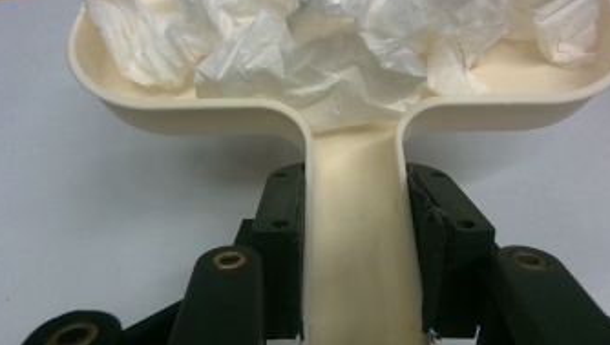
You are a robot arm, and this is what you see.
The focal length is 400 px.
the point at [320, 157] depth (from camera): 11.1cm
depth to the point at [84, 342]: 5.3cm
cream dustpan (x, y): [364, 232]
